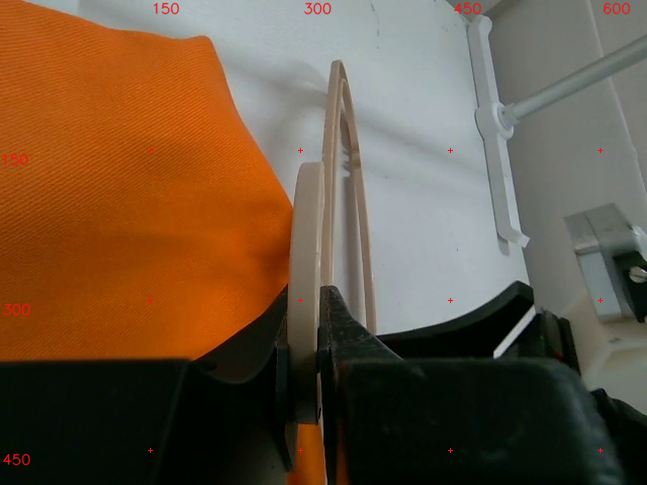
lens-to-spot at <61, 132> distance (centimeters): 14.7
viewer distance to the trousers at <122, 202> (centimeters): 16.3
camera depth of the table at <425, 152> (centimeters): 43.7
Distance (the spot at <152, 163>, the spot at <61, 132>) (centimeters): 3.5
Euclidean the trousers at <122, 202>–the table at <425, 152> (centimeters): 34.7
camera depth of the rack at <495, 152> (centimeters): 53.3
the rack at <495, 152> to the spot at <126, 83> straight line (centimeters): 48.4
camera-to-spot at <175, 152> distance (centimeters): 18.1
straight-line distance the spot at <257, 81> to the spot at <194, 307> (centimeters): 18.4
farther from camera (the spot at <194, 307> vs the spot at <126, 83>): spot at <194, 307>
